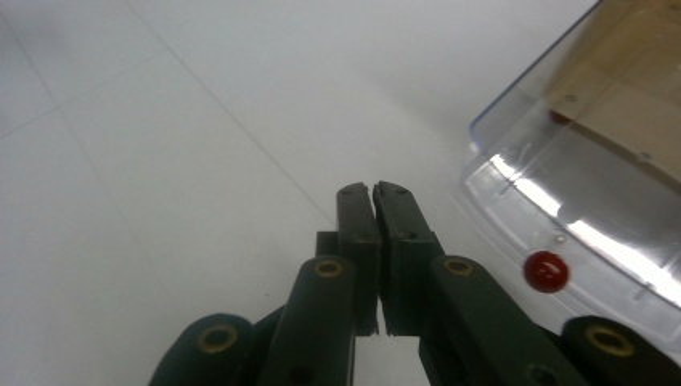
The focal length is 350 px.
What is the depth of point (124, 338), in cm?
17.4
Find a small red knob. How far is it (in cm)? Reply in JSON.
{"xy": [546, 271], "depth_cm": 14.0}
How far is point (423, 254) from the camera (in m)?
0.076
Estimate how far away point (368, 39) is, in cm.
27.0
